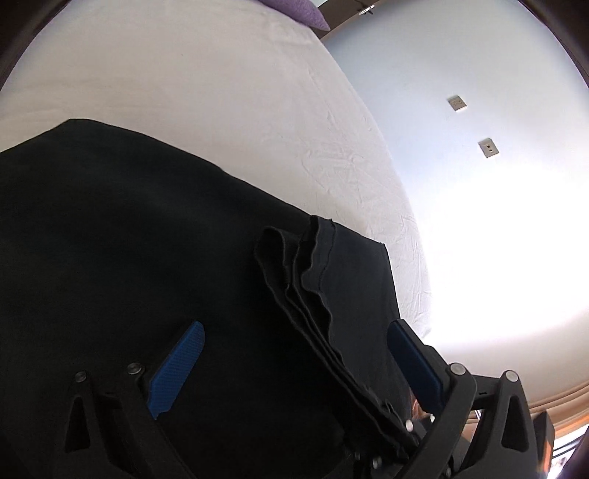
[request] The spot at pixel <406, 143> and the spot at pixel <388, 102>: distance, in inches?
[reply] roughly 15.7 inches
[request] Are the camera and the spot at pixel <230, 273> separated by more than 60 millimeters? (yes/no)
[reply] Yes
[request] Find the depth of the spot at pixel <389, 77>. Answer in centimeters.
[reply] 130.6 centimeters.
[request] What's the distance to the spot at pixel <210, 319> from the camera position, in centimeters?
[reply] Depth: 11.9 centimeters.
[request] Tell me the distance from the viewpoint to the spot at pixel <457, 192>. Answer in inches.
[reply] That's 43.8 inches.
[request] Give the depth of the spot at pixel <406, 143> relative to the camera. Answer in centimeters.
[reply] Looks like 130.3 centimeters.
